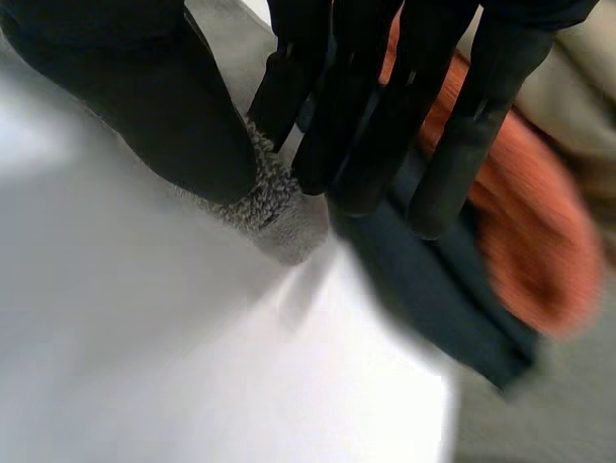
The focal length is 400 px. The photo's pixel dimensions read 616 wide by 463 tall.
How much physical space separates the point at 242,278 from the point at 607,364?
87.3cm

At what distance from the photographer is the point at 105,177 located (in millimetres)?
152

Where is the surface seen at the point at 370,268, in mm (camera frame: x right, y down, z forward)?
(38, 23, 242)

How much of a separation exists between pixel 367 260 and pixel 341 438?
99 millimetres

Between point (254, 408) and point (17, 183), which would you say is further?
point (254, 408)

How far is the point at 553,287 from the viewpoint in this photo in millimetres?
199

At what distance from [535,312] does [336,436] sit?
120 millimetres

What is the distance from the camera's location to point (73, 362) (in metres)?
0.123

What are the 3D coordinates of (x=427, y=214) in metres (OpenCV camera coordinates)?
(0.037, -0.005, 0.122)

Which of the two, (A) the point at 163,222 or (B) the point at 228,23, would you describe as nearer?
(A) the point at 163,222

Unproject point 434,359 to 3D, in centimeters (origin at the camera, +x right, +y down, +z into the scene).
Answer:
(8.3, 8.3, 26.1)

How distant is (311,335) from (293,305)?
0.055 feet

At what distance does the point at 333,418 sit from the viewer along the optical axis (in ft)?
0.607

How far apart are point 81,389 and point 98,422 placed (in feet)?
0.038

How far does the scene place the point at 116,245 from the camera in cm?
14.5

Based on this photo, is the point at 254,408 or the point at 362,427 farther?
the point at 362,427

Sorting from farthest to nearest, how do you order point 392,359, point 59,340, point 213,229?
point 392,359, point 213,229, point 59,340

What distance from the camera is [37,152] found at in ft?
0.451

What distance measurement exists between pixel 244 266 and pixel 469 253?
12.2 centimetres

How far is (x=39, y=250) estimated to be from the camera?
12.7 cm

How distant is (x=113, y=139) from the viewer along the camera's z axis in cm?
15.6

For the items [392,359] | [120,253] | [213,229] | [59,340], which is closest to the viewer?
[59,340]

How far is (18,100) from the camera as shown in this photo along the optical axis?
0.458 ft
